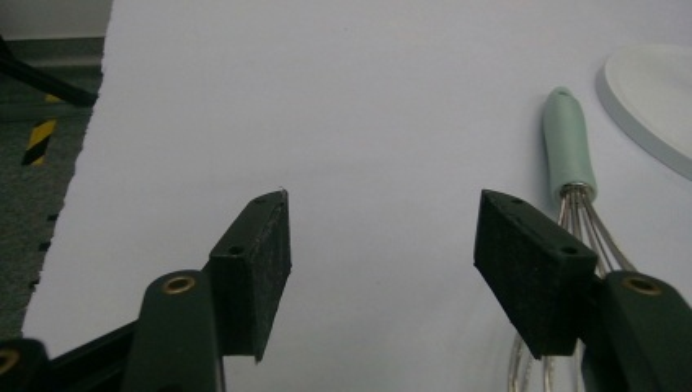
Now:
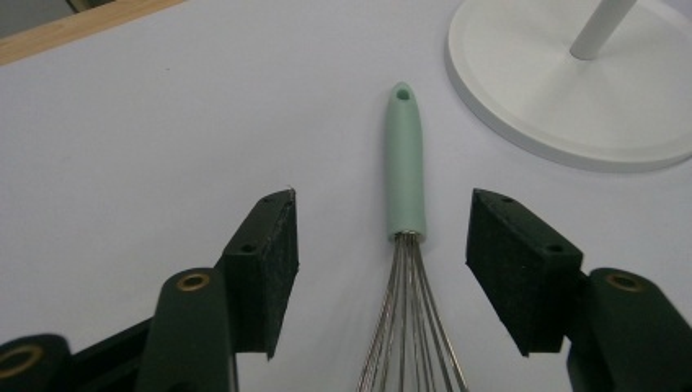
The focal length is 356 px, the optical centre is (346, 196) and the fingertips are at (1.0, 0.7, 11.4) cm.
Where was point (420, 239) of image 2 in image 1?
[591, 195]
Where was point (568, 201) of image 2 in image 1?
out of view
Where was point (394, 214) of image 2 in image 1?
[557, 174]
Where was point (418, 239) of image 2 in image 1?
[589, 194]
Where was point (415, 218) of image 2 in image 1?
[584, 174]
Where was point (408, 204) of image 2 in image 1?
[576, 163]
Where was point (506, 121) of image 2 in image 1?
[663, 139]
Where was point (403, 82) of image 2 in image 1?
[562, 87]
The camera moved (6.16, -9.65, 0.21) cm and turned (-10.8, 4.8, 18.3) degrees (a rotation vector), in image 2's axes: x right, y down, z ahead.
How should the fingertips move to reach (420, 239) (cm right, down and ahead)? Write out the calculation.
Match in image 1: (591, 195)
Lens distortion: small
Corrected for the turn = (591, 195) rotated by (10.8, -4.8, -18.3) degrees = (535, 58)
Shift in y = 58 − 239 = -181 px
Pixels from centre = 58 − 196 = -138 px
Depth = (focal length × move down − pixels from centre × move ahead) ÷ shift = (356 × (-9.65) − (-138) × 0.21) ÷ (-181) = (-3435.4 − (-28.98)) ÷ (-181) = -3406.42 ÷ (-181) = 18.8 cm
Right of the camera = (x − centre x) × depth ÷ focal length = (420 − 346) × 18.8 ÷ 356 = 3.9 cm
Down from the camera = (y − centre y) × depth ÷ focal length = (239 − 196) × 18.8 ÷ 356 = 2.3 cm
Offset = (right, down, depth) − fingertips = (3.9, 2.3, 18.8) − (1.0, 0.7, 11.4) = (2.9, 1.6, 7.4) cm
Would closing now pinch that exact spot? no
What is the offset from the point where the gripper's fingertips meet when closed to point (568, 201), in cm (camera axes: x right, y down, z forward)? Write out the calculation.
Match in image 1: out of view, so can't triangulate
Depth ≈ 22.1 cm
Right of the camera ≈ 14.0 cm
Down from the camera ≈ 0.3 cm
Offset = (right, down, depth) − fingertips = (14.0, 0.3, 22.1) − (1.0, 0.7, 11.4) = (13.0, -0.4, 10.7) cm
Would closing now pinch that exact spot? no
